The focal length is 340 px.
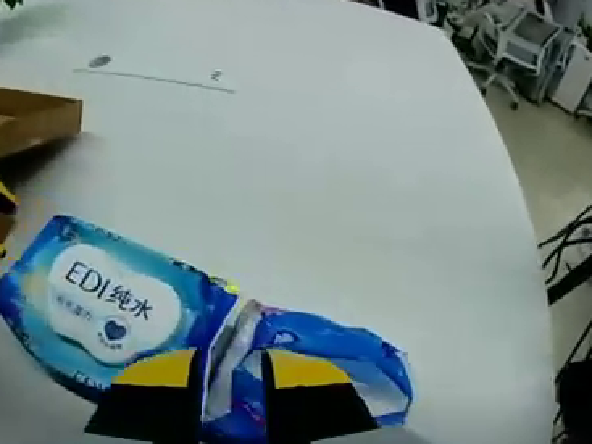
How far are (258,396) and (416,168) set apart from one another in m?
0.327

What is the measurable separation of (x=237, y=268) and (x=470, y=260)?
0.247 m

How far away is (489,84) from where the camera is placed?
8.095ft

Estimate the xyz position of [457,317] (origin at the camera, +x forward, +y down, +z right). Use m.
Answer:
(0.295, 0.091, 0.159)

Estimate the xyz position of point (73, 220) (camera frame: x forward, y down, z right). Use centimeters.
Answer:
(23.4, 0.1, -18.0)

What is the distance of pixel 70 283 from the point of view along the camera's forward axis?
0.678ft

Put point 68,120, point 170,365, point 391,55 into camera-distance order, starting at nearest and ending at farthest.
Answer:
point 170,365
point 68,120
point 391,55

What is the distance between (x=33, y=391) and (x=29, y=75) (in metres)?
0.526

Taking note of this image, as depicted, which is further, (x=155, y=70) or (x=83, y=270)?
(x=155, y=70)

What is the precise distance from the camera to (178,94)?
16.52 inches

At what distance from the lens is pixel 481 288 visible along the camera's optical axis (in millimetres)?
318

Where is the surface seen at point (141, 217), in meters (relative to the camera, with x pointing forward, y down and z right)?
(0.297, -0.004, -0.145)

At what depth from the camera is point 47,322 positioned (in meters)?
0.189

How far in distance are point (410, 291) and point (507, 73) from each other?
309.8 cm

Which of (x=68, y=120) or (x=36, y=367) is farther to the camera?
(x=68, y=120)

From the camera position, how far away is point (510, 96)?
245.8 cm

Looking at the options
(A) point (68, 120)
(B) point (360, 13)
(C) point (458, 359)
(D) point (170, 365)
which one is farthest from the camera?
(B) point (360, 13)

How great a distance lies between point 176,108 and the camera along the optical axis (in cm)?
40.0

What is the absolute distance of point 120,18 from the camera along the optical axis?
1.879ft

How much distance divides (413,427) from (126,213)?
32.2 centimetres

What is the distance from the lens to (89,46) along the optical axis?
1.596 ft

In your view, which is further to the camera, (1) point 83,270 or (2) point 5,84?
(2) point 5,84

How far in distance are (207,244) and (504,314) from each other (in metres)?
0.314
